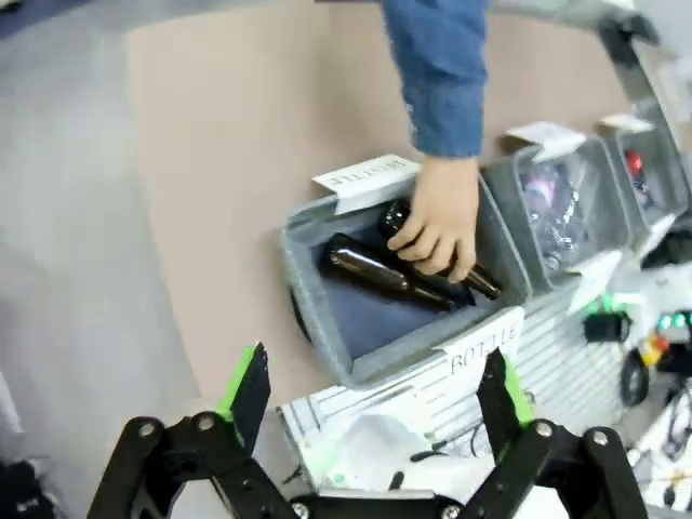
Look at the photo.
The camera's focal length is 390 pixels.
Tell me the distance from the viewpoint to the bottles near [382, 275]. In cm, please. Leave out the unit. 49.9
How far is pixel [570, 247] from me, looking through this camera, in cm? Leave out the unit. 63.8
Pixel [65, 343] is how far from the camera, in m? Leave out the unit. 1.062
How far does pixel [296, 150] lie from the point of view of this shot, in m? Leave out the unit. 0.535
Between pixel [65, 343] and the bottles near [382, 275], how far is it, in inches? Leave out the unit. 45.8
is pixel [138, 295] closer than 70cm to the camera no
